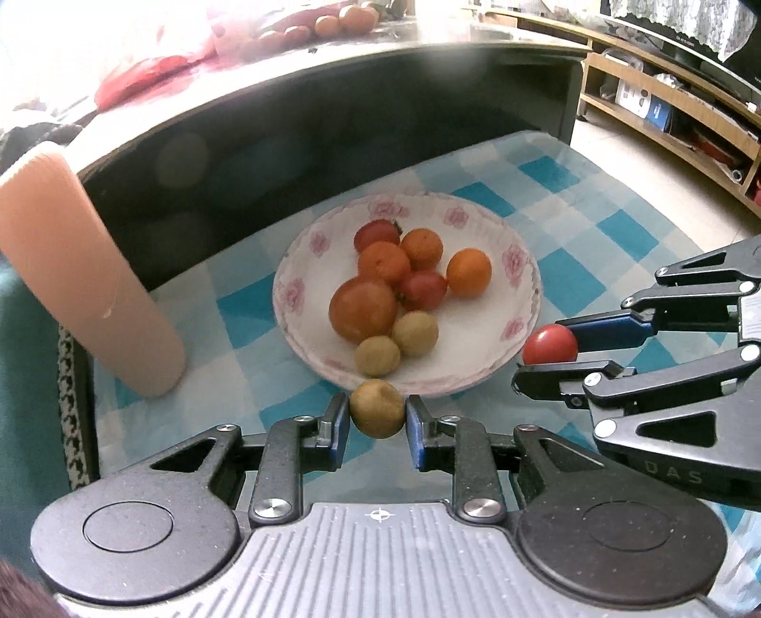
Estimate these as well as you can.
- Taking the larger orange-red fruit seen at (363, 310) as the reference, is the tan longan farther or closer from the camera's point of view?
Options: farther | closer
- closer
- Is the larger orange-red fruit seen at (363, 310) too wide to fit in the gripper, which opens to 0.66 inches?
Options: No | Yes
- Yes
- Please say which way the tall peach ribbed cylinder must be moved horizontally for it to be centred in this photo.
Options: right | left
- right
- To bring the tall peach ribbed cylinder to the larger orange-red fruit seen at (363, 310), should the robot move it toward the left or the right side of the image?
Options: left | right
- right
